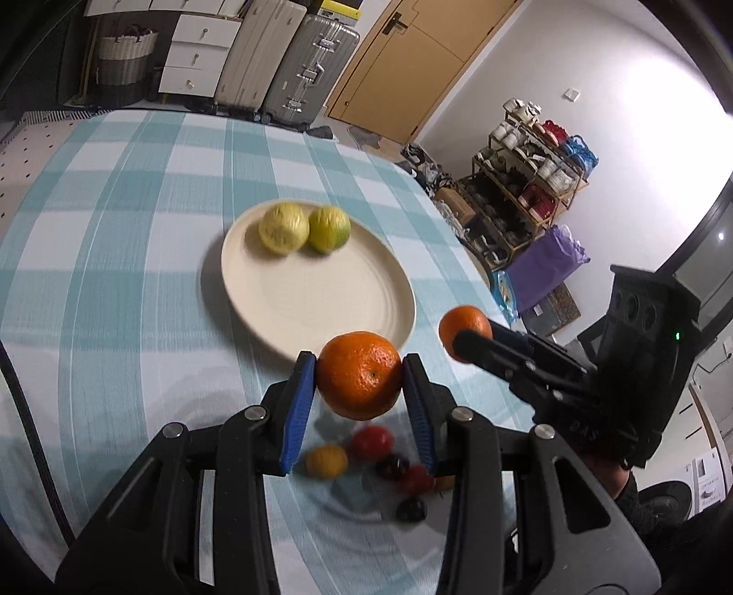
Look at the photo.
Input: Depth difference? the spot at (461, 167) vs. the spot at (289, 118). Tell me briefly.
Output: The spot at (461, 167) sits 0.626 m further back.
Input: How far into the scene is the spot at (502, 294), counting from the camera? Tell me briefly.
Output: Maybe 1.061 m.
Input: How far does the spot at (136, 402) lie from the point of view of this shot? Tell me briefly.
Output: Maybe 0.138 m.
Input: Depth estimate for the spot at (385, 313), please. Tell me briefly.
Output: Approximately 0.309 m.
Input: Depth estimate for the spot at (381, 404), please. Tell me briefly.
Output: About 0.111 m from the camera.
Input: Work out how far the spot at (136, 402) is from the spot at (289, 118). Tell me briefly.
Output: Roughly 1.891 m.
